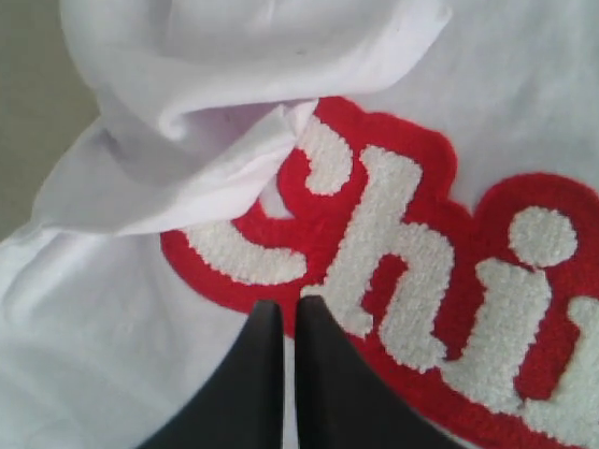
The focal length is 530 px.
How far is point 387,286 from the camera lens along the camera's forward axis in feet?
0.57

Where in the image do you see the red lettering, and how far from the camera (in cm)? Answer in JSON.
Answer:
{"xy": [426, 272], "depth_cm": 16.8}

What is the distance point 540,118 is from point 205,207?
10.7cm

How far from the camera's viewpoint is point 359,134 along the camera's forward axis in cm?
17.7

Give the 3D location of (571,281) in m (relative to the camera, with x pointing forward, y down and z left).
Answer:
(0.155, 0.016, -0.077)

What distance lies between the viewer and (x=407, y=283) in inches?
6.69

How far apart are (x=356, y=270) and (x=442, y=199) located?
36 mm

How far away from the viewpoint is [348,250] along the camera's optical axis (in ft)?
0.58

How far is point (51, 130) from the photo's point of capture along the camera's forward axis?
0.701ft

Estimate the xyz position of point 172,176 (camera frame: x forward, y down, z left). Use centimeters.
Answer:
(17.0, -1.6, 4.1)

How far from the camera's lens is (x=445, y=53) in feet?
0.56

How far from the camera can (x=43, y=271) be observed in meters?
0.20

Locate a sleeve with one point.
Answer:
(244,47)

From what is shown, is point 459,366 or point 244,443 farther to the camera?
point 459,366

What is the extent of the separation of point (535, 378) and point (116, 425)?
0.14 m

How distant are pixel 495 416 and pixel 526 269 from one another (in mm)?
44

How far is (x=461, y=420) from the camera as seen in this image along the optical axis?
0.535 feet

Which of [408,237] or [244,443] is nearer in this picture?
[244,443]
